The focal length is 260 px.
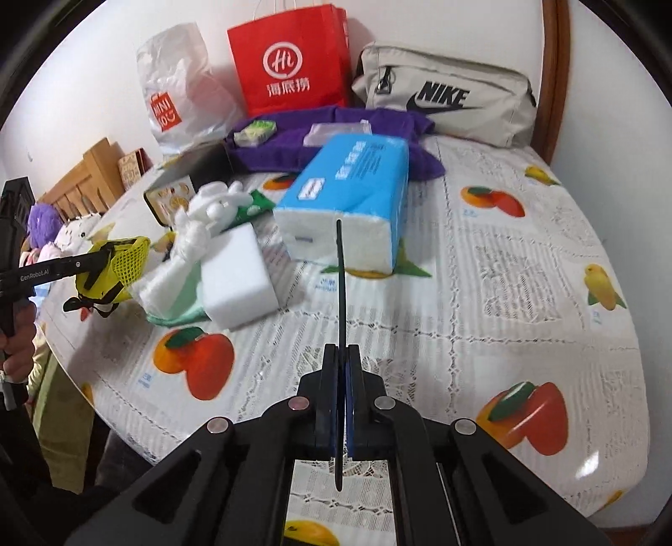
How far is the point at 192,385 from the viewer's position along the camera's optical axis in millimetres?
156

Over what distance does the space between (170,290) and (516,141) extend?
61.4cm

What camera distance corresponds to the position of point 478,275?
193 millimetres

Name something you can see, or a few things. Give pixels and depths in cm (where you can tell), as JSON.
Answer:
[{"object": "blue tissue pack", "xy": [353, 189], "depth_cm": 18.0}, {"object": "glossy tablecloth", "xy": [483, 269], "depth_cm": 19.7}, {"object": "thin black strap", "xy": [341, 273]}]

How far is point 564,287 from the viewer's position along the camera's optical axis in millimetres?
175

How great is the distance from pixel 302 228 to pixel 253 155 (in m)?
0.21

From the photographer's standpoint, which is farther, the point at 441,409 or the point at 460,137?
the point at 460,137

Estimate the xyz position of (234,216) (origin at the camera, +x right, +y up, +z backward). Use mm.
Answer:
(-112, 72, -248)

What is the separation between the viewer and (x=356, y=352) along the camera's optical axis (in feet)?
0.36

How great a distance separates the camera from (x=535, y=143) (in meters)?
0.46

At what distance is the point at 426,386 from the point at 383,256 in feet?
0.32

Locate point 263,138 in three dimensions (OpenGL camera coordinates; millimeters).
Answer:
(-146, 273, -410)

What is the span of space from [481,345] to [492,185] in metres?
0.23

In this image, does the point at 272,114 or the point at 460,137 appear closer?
the point at 460,137

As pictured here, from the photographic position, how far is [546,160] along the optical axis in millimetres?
459

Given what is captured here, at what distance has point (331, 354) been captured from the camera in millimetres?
106

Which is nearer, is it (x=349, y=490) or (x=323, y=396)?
(x=323, y=396)

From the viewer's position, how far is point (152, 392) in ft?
0.49
